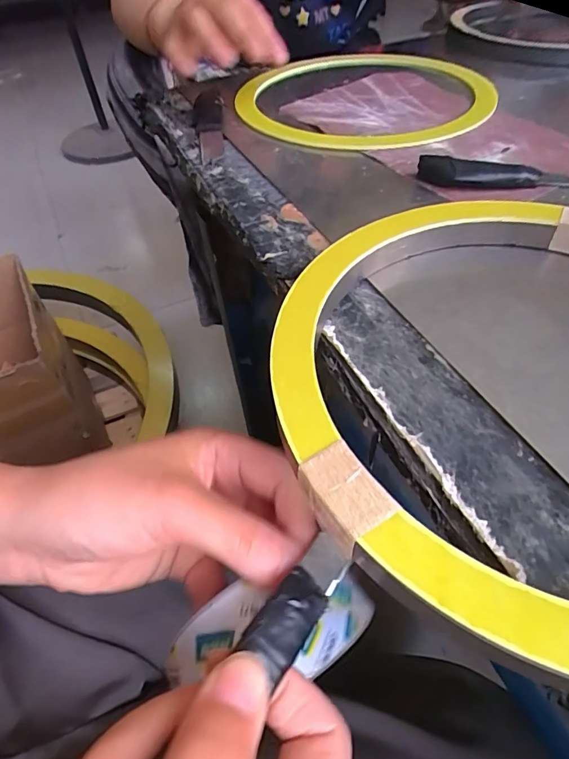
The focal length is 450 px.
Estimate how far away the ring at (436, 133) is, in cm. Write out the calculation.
Edge pixels: (233, 107), (498, 94)
True span: about 23.7 cm
Span in pixels = sqrt((498 - 233)^2 + (107 - 94)^2) = 265 px
Distance from the camera = focal length * true span / span in pixels = 450 * 23.7 / 265 = 40.2 cm
